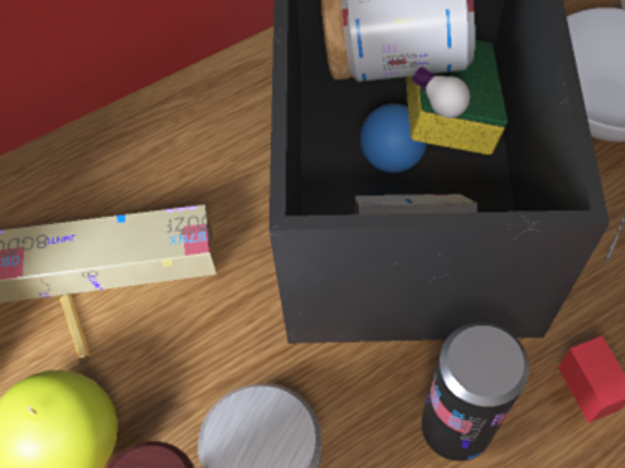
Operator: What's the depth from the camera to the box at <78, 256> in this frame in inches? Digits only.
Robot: 23.9
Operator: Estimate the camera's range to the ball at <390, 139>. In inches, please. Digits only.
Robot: 24.9
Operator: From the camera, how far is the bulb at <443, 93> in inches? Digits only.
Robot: 22.4
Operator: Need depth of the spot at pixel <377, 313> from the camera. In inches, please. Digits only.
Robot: 21.8
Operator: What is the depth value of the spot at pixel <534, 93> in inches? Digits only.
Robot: 23.0
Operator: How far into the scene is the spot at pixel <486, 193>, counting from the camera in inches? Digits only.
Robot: 26.0
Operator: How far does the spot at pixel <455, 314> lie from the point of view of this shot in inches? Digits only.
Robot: 21.9
